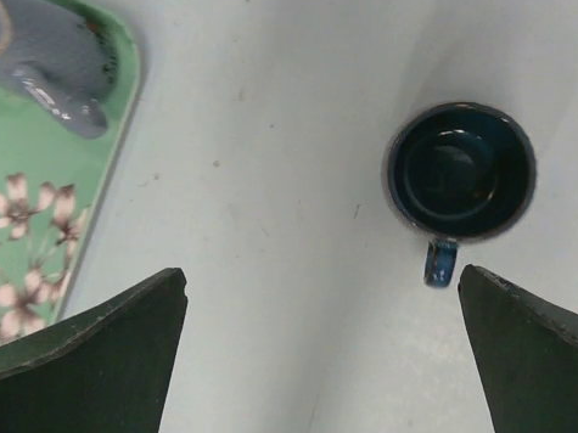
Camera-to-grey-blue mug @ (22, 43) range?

10.9 in

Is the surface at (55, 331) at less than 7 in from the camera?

Yes

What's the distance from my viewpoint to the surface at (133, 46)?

13.4 in

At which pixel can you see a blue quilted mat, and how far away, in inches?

I don't see the blue quilted mat anywhere in the frame.

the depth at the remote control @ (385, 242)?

I can't see the remote control here.

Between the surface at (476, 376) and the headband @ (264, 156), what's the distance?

I can't spot any headband.

